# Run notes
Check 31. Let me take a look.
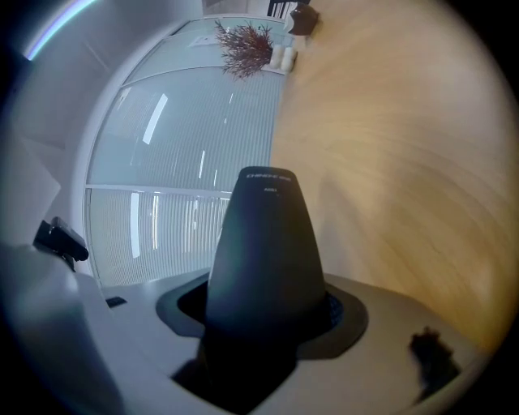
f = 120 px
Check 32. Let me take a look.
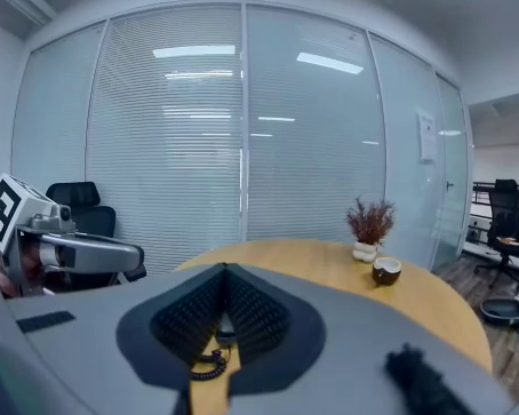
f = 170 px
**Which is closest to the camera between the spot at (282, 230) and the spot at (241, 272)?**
The spot at (241, 272).

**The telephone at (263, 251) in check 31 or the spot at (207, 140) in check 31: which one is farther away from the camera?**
The spot at (207, 140) in check 31.

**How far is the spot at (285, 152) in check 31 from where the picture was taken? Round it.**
0.31 meters.

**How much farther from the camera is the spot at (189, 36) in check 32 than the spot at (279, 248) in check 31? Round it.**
0.68 meters.

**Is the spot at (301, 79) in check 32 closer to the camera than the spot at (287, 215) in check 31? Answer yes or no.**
No.

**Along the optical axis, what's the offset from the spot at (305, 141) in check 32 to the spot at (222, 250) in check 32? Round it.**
-0.28 meters.

